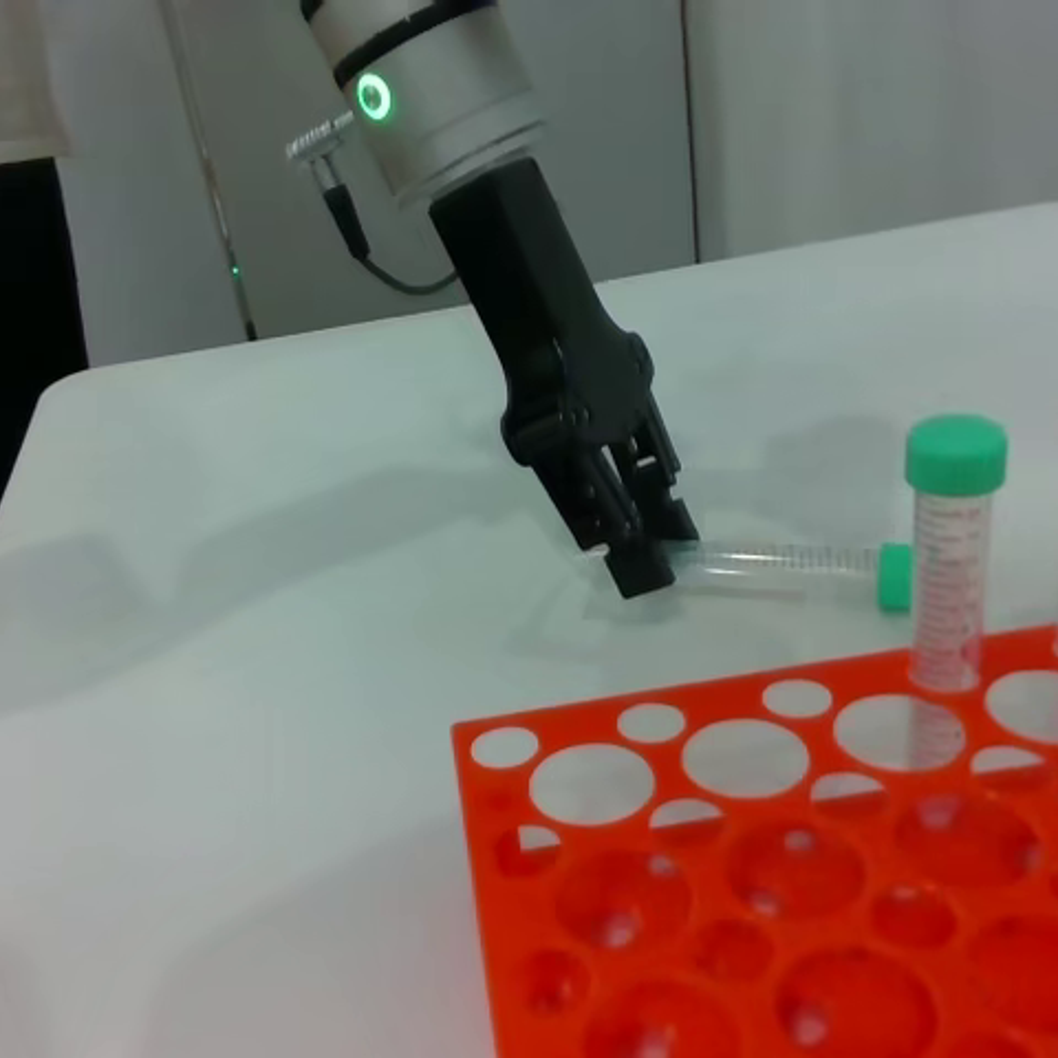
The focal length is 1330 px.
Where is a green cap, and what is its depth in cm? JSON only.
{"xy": [957, 452], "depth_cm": 29.4}
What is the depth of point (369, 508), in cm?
57.2
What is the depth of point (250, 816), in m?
0.413
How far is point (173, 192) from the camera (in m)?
1.822
